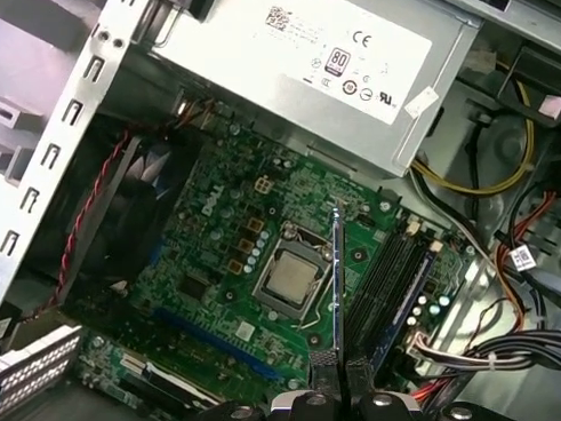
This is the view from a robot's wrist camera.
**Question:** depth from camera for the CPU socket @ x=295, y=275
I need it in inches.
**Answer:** 13.7 in

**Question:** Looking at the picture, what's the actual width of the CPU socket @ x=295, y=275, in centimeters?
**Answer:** 4.6 cm

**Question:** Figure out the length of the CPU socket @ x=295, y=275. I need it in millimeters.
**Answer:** 65 mm

